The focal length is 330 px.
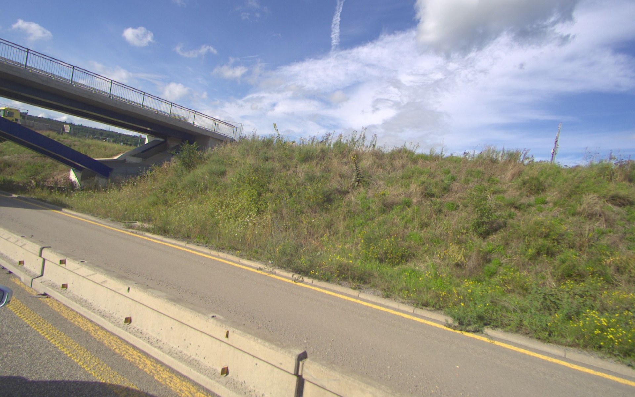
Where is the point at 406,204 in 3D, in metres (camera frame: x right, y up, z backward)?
(3.09, 0.08, -11.48)

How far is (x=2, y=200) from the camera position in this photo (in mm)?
13561

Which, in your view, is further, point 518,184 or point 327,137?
point 327,137

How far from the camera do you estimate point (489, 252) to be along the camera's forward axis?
8.49 m

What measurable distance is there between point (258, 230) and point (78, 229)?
4.89 m

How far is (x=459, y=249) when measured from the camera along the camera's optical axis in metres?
8.42

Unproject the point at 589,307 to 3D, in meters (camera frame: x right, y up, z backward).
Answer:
(4.50, -1.60, -5.44)

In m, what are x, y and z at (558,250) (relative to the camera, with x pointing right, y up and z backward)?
(6.04, -1.04, -8.22)

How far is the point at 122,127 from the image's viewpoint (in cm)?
3281

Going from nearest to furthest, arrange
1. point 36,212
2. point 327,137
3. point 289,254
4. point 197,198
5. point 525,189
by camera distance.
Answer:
point 289,254 → point 525,189 → point 36,212 → point 197,198 → point 327,137

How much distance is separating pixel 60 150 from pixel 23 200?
41.8ft

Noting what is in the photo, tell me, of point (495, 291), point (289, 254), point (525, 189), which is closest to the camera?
point (495, 291)

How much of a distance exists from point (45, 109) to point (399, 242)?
34683 mm

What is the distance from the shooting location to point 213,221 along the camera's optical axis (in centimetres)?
1203

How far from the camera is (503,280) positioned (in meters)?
7.22

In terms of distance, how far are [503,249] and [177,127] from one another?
29774 millimetres

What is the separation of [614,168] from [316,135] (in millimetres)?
13166

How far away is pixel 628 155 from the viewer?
465 inches

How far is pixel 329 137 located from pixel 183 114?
17942mm

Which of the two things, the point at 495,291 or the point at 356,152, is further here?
the point at 356,152

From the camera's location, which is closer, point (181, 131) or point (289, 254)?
point (289, 254)

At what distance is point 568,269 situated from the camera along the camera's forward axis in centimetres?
706

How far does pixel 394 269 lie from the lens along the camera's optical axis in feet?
25.9
